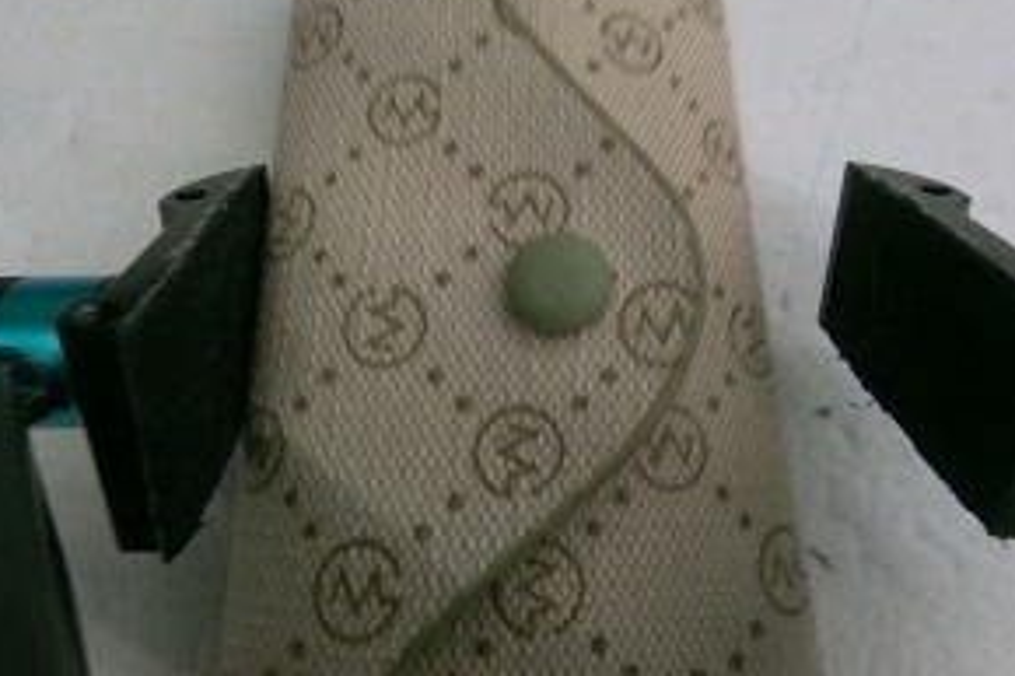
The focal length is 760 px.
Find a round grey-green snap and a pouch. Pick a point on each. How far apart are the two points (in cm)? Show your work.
Round grey-green snap: at (558, 285), depth ~ 8.2 cm
Pouch: at (523, 362), depth ~ 8.2 cm
Gap across the image ~ 0.9 cm
Depth gap = 8.2 - 8.2 = 0.0 cm
Total distance = sqrt(gap across the image**2 + depth gap**2) = sqrt(0.9**2 + 0.0**2) = 0.9 cm
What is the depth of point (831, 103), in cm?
12.3
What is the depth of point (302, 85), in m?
0.089
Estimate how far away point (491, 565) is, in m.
0.075
